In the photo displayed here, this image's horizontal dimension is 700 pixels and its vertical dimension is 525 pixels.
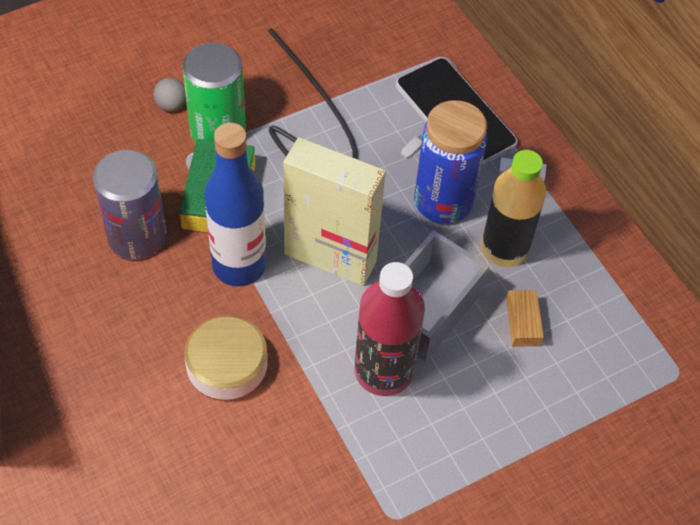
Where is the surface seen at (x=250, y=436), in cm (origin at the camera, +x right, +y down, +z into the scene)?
(-10.1, 17.8, 127.5)

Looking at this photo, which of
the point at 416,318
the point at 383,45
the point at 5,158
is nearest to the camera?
the point at 416,318

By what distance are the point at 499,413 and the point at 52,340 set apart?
47.7 centimetres

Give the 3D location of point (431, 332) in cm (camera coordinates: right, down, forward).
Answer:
(8.4, 7.2, 128.6)

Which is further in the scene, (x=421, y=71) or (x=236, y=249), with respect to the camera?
(x=421, y=71)

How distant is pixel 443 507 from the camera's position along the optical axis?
124.2 centimetres

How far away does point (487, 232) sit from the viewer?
1.37 m

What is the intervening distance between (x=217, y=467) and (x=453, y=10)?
0.69 m

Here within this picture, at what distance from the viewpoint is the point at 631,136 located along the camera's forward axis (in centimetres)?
255.7

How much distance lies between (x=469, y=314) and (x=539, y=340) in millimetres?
82

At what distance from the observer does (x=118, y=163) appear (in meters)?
1.30

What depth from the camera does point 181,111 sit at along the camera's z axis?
1494 mm

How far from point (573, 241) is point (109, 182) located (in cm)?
52.1

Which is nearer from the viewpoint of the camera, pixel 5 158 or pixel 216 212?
pixel 216 212

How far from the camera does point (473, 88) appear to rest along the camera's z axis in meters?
1.53

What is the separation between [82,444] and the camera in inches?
49.73

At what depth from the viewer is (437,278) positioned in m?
1.38
